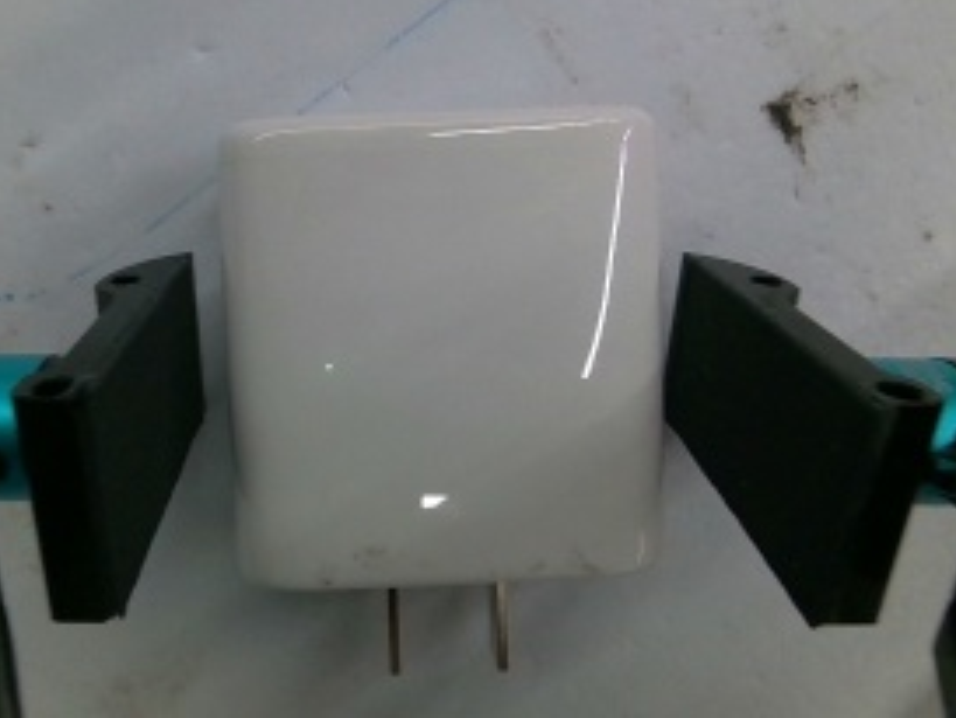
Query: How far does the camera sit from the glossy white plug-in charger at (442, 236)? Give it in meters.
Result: 0.077 metres
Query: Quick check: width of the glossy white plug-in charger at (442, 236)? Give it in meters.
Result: 0.044 metres
